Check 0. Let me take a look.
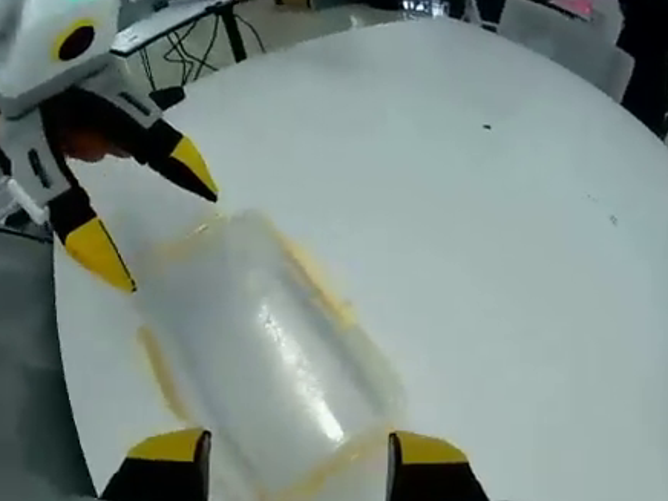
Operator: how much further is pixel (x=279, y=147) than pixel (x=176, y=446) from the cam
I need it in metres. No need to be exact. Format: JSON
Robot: {"answer_m": 0.30}
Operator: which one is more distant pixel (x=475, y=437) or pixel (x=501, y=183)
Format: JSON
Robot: {"answer": "pixel (x=501, y=183)"}
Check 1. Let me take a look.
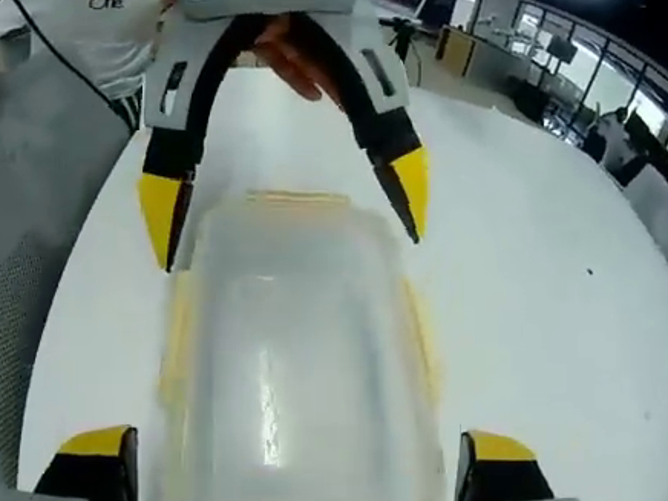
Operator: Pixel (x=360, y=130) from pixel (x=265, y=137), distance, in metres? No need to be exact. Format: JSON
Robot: {"answer_m": 0.25}
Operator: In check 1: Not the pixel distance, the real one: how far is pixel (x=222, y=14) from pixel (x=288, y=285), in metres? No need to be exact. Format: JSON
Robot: {"answer_m": 0.18}
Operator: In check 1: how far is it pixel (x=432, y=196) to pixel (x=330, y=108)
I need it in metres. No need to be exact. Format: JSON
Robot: {"answer_m": 0.22}
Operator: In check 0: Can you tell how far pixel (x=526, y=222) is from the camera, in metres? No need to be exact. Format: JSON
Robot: {"answer_m": 0.30}
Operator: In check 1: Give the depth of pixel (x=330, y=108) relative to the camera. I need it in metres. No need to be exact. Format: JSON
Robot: {"answer_m": 0.46}
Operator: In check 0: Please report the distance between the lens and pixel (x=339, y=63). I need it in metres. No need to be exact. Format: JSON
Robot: {"answer_m": 0.54}
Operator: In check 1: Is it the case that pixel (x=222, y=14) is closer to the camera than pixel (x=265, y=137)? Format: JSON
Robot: {"answer": true}
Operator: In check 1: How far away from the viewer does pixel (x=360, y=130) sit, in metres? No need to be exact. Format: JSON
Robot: {"answer_m": 0.15}
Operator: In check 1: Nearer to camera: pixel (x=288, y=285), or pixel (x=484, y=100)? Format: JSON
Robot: {"answer": "pixel (x=288, y=285)"}
